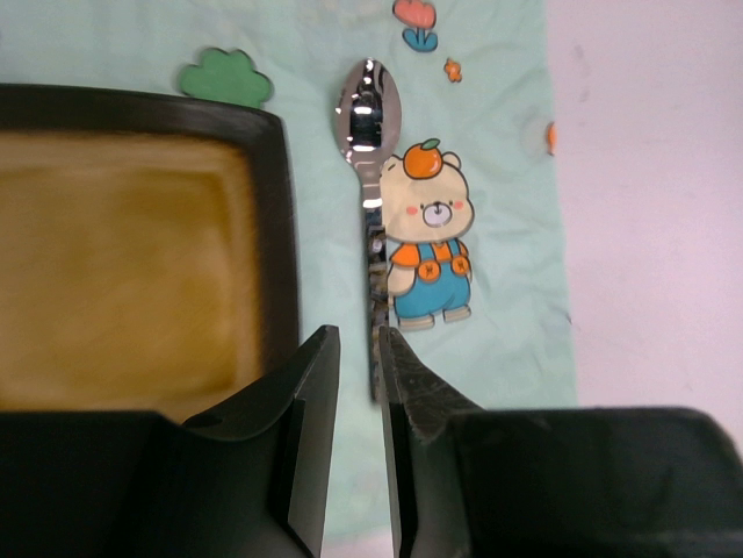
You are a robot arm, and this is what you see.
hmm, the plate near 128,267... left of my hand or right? It's left for the plate near 128,267.
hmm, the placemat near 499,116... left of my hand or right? It's right for the placemat near 499,116.
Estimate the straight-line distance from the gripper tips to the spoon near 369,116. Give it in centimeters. 16.7 centimeters away.
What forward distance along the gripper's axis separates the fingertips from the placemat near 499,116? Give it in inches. 8.2 inches forward.
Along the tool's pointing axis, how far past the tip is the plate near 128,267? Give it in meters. It's 0.081 meters.
